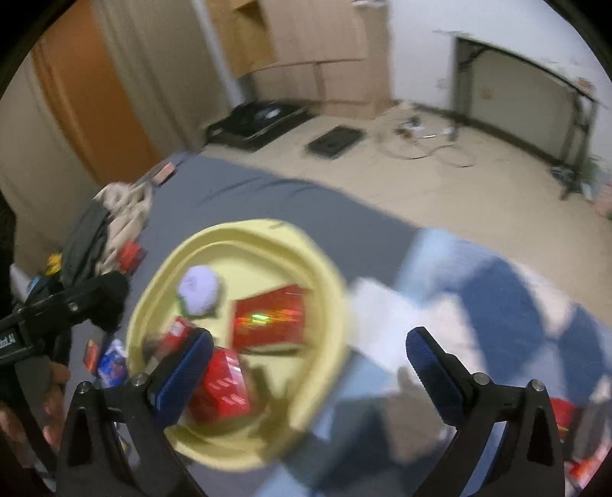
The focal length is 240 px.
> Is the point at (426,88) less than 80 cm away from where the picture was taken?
No.
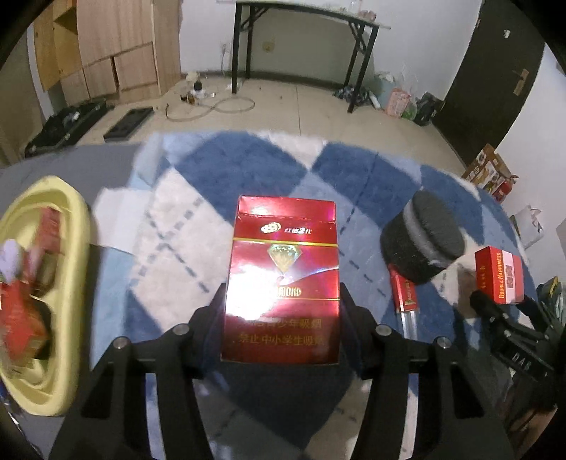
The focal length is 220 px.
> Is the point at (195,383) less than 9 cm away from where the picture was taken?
No.
